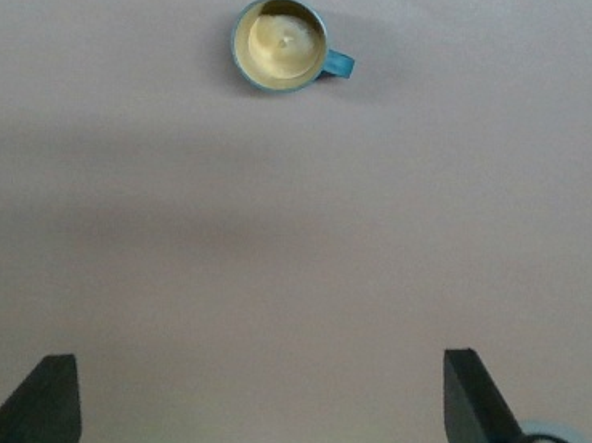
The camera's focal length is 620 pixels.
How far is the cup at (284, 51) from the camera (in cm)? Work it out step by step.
Actual size ≈ 8.8 cm
Edge pixels: (249, 79), (322, 22)
Apparent size = √((322 - 249)² + (79 - 22)²) = 93 px
Depth = focal length · actual size / apparent size = 620 · 8.8 / 93 = 58.7 cm
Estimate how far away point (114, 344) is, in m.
0.676
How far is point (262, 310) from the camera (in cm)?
66.4
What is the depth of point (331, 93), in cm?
62.4
